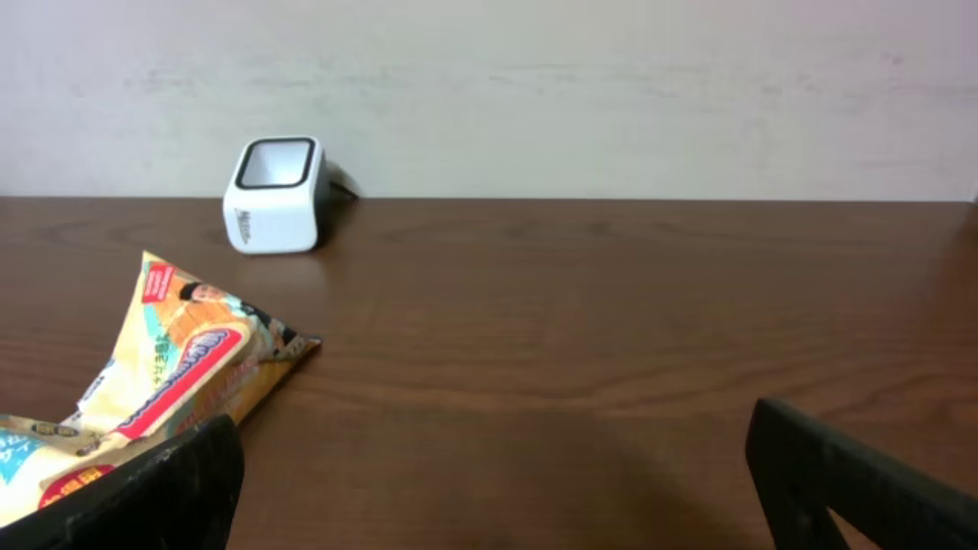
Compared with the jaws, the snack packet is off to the left.
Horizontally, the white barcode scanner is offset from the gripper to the left.
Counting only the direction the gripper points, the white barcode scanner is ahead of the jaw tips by 15.0 in.
